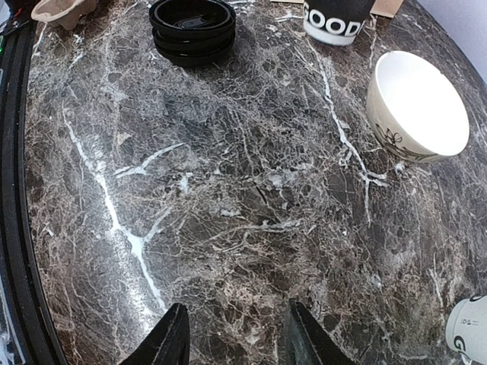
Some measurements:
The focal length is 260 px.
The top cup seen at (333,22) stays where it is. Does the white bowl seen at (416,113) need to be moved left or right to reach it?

left

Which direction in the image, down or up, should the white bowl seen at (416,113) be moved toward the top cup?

up

